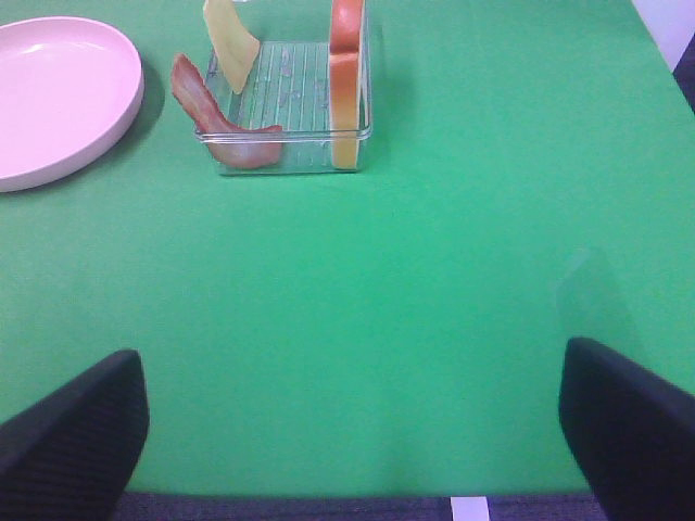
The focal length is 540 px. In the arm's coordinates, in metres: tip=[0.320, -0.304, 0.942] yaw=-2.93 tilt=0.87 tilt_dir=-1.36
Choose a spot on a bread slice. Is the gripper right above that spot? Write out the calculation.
Bread slice: pixel (345, 81)
Where the gripper would land: (339, 481)
Gap right in the picture: about 0.003 m
Gap up in the picture: about 0.240 m
Picture right, in the arm's axes = (cos(yaw), sin(yaw)) = (cos(-2.93), sin(-2.93)) = (-0.978, -0.210)
Picture up, in the arm's axes = (-sin(yaw), cos(yaw)) = (0.210, -0.978)
Move = gap right * picture right + gap up * picture up = 0.003 * (-0.978, -0.210) + 0.240 * (0.210, -0.978) = (0.047, -0.235) m
Target = tip + move = (0.320, -0.304) + (0.047, -0.235) = (0.367, -0.539) m
Distance to move = sqrt(0.047^2 + (-0.235)^2) = 0.240 m
Lined up (within 0.02 m)? 0.240 >= 0.02, so no
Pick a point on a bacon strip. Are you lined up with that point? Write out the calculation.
Bacon strip: pixel (207, 109)
Where the gripper would land: (339, 481)
Gap right in the picture: about -0.097 m
Gap up in the picture: about 0.248 m
Picture right, in the arm's axes = (cos(yaw), sin(yaw)) = (cos(-2.93), sin(-2.93)) = (-0.978, -0.210)
Picture up, in the arm's axes = (-sin(yaw), cos(yaw)) = (0.210, -0.978)
Move = gap right * picture right + gap up * picture up = -0.097 * (-0.978, -0.210) + 0.248 * (0.210, -0.978) = (0.147, -0.222) m
Target = tip + move = (0.320, -0.304) + (0.147, -0.222) = (0.467, -0.526) m
Distance to move = sqrt(0.147^2 + (-0.222)^2) = 0.266 m
Lined up (within 0.02 m)? 0.266 >= 0.02, so no
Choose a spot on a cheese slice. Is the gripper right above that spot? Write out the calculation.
Cheese slice: pixel (230, 45)
Where the gripper would land: (339, 481)
Gap right in the picture: about -0.094 m
Gap up in the picture: about 0.348 m
Picture right, in the arm's axes = (cos(yaw), sin(yaw)) = (cos(-2.93), sin(-2.93)) = (-0.978, -0.210)
Picture up, in the arm's axes = (-sin(yaw), cos(yaw)) = (0.210, -0.978)
Move = gap right * picture right + gap up * picture up = -0.094 * (-0.978, -0.210) + 0.348 * (0.210, -0.978) = (0.165, -0.321) m
Target = tip + move = (0.320, -0.304) + (0.165, -0.321) = (0.485, -0.625) m
Distance to move = sqrt(0.165^2 + (-0.321)^2) = 0.361 m
Lined up (within 0.02 m)? 0.361 >= 0.02, so no
